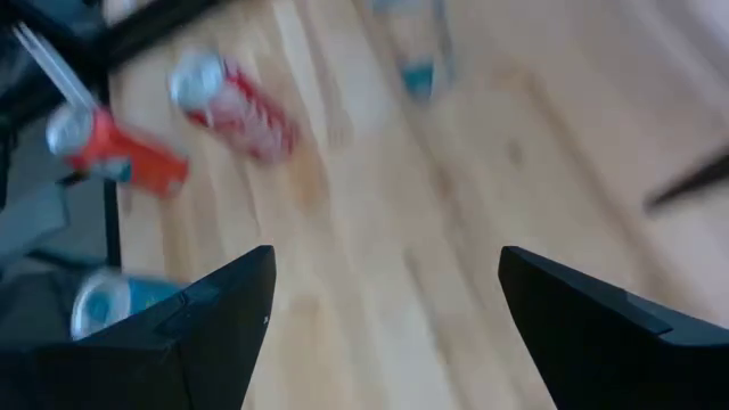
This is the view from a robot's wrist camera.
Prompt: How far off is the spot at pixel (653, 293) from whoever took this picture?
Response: Looks like 10.5 in.

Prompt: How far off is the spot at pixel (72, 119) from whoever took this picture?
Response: Looks like 13.6 in.

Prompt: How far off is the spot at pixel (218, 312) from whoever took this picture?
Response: Looks like 2.8 in.

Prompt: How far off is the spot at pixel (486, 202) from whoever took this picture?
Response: Looks like 12.7 in.

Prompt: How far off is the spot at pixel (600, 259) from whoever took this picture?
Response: Looks like 11.2 in.

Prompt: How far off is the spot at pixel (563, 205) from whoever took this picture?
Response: Looks like 11.9 in.

